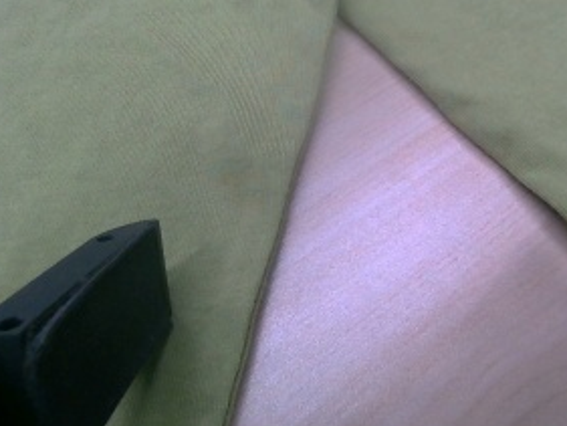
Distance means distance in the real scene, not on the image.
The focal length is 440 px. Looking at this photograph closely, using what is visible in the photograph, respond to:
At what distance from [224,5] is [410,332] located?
120 millimetres

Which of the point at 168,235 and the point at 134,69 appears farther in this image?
the point at 134,69

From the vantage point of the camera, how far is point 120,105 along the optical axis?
134 millimetres

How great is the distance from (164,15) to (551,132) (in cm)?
12.7

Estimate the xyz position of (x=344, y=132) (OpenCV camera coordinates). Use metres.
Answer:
(0.017, -0.023, 0.121)

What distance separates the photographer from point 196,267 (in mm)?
109

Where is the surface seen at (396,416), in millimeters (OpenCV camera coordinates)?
(23, 42, 89)

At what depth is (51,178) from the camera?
0.125 meters

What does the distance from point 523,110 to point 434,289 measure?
0.060 m

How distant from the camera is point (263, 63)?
13.5cm

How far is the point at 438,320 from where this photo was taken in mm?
96

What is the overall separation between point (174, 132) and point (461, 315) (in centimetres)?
9.0

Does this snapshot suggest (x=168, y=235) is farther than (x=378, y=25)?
No

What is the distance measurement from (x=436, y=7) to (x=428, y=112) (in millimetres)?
44

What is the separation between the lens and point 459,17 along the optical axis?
13.5 cm

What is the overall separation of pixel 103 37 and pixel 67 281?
0.108 meters

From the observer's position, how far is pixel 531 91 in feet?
0.392

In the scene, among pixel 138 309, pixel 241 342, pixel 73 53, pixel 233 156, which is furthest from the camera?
pixel 73 53

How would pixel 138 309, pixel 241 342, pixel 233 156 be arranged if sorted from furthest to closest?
pixel 233 156
pixel 241 342
pixel 138 309

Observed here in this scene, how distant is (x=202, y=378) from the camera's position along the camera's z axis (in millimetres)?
94

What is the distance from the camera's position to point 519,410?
0.281 ft

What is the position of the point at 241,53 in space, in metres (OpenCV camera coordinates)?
(-0.013, -0.050, 0.138)

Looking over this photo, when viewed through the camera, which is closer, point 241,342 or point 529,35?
point 241,342
